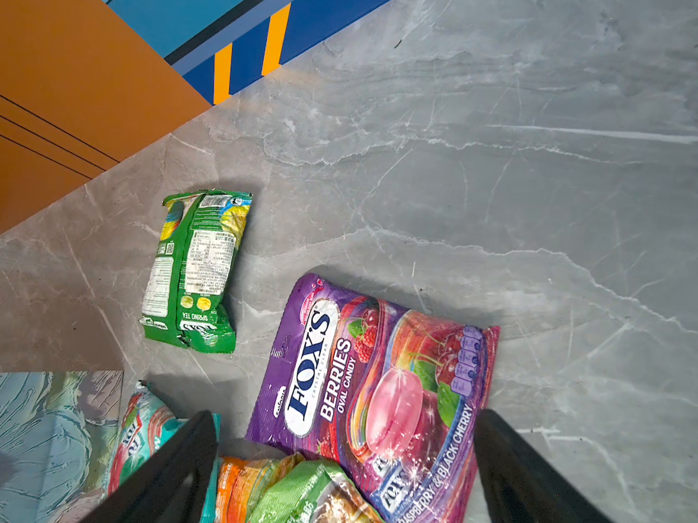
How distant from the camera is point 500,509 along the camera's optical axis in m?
0.083

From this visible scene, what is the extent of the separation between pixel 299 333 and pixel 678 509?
9.27 inches

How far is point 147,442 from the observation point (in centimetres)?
25.9

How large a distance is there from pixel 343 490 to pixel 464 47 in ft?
1.163

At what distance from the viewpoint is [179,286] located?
0.303 m

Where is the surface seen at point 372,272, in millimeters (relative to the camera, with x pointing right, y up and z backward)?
(19, -9, -258)

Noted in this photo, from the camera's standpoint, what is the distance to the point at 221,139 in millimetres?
391

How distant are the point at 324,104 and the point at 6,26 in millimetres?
337

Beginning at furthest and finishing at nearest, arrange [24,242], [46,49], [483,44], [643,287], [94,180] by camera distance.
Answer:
1. [24,242]
2. [94,180]
3. [46,49]
4. [483,44]
5. [643,287]

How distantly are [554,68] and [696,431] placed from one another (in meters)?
0.240

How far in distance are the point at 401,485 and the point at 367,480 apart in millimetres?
24

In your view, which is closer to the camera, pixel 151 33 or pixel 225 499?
pixel 225 499

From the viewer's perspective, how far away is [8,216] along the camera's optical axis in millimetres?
563

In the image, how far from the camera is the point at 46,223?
0.535 metres

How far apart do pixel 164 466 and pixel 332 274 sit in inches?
8.14

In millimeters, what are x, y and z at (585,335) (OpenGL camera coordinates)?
(145, -42, -191)

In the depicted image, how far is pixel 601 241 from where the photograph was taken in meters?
0.200

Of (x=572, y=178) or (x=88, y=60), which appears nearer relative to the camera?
(x=572, y=178)

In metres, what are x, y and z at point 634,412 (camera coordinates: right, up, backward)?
(0.159, -0.078, -0.174)

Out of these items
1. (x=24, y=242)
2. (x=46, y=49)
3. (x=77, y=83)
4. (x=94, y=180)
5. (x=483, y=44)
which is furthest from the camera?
(x=24, y=242)

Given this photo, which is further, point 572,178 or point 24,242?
point 24,242

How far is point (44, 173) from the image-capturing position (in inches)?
19.04

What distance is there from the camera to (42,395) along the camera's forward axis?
0.279m
